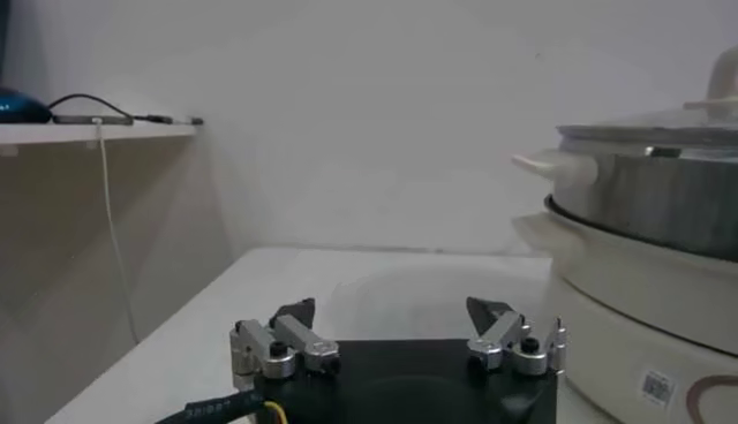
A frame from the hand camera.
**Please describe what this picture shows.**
The picture shows a two-jawed gripper in front of a white surface, with a stacked cream and metal cooking appliance on the right and a shelf holding cables on the left.

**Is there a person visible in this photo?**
No, there is no person visible in the photo.

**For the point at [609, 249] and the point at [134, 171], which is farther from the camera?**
point at [134, 171]

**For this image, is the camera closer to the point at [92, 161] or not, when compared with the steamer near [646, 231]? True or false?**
false

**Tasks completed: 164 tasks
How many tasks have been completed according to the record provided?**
According to the record, 164 tasks have been completed.

